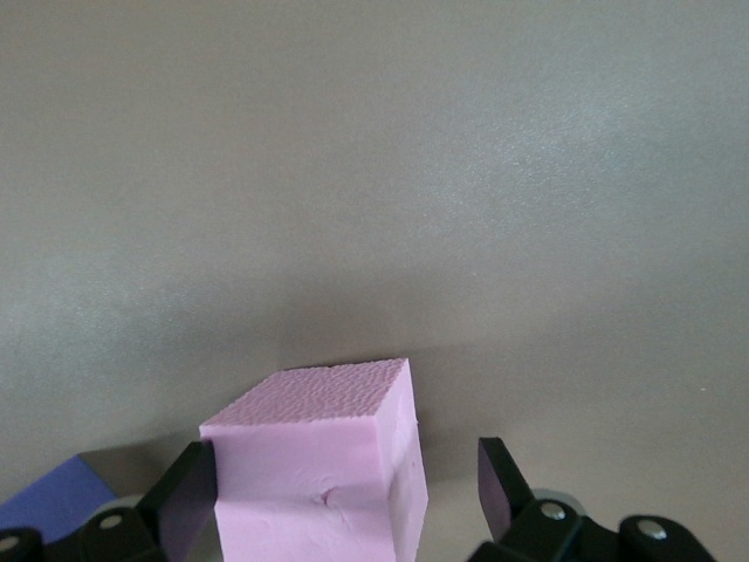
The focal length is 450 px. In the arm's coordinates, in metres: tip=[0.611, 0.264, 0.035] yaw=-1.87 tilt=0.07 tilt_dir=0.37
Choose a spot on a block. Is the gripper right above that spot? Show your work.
Block: pixel (321, 468)
Spot straight below the gripper: (347, 447)
Offset right in the image ≈ -0.006 m
Offset up in the image ≈ 0.002 m
Image right, in the arm's axes = (cos(yaw), sin(yaw)) = (cos(-1.87), sin(-1.87)) = (-0.295, -0.956)
Image up, in the arm's axes = (-sin(yaw), cos(yaw)) = (0.956, -0.295)
Move = offset right * image right + offset up * image up = -0.006 * (-0.295, -0.956) + 0.002 * (0.956, -0.295) = (0.004, 0.005) m
New position = tip + move = (0.611, 0.264) + (0.004, 0.005) = (0.615, 0.269) m
Distance to move = sqrt(0.004^2 + 0.005^2) = 0.006 m
Lined up (within 0.02 m)? 0.006 < 0.02, so yes
